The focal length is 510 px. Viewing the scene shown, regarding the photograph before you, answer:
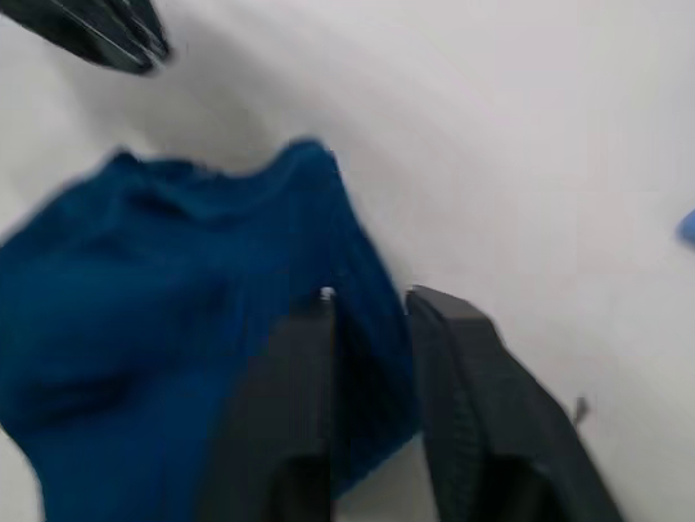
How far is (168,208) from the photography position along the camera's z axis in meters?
0.143

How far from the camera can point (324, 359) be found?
0.229 ft

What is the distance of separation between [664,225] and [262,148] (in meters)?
0.118

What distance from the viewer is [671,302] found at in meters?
0.122

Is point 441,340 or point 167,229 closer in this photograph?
point 441,340

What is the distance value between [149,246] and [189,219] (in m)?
0.014

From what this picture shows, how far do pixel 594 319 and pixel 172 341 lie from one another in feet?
0.329

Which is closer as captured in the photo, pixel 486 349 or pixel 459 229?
pixel 486 349

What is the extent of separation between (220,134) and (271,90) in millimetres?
25

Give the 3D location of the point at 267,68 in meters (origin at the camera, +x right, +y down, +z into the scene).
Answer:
(-0.030, -0.072, 0.185)

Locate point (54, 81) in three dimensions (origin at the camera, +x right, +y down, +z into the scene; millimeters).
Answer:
(-122, -74, 201)

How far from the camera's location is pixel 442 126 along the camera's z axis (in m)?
0.158

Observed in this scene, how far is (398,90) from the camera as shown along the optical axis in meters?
0.169

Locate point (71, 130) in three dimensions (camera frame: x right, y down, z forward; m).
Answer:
(-0.105, -0.049, 0.184)

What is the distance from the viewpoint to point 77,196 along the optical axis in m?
0.146

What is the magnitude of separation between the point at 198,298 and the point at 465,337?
69 millimetres

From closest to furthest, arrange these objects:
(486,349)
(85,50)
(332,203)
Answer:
(486,349) → (85,50) → (332,203)

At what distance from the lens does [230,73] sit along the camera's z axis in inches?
7.36

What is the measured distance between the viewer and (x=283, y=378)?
0.067 meters

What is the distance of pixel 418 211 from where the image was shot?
0.141m

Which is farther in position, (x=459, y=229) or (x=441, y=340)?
(x=459, y=229)

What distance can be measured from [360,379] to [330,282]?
0.085 feet

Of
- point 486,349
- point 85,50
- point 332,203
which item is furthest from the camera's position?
point 332,203
